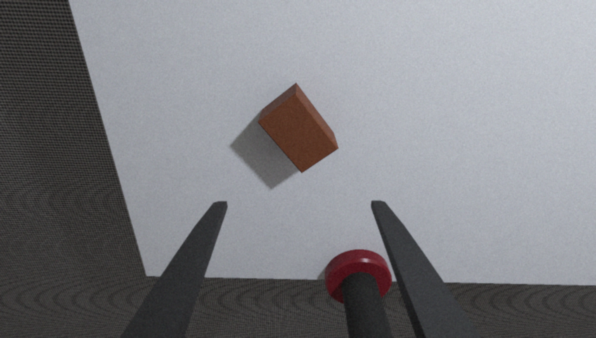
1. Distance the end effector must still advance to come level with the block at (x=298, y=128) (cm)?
The block at (x=298, y=128): 14.2 cm.
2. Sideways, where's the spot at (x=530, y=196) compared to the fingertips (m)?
Close to 0.281 m to the right.
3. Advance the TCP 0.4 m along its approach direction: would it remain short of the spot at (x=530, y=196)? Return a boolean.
false
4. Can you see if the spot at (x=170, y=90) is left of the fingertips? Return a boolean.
true
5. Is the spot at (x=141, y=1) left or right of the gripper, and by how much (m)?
Looks like 0.138 m to the left.
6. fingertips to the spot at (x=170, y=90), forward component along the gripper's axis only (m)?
0.187 m more.
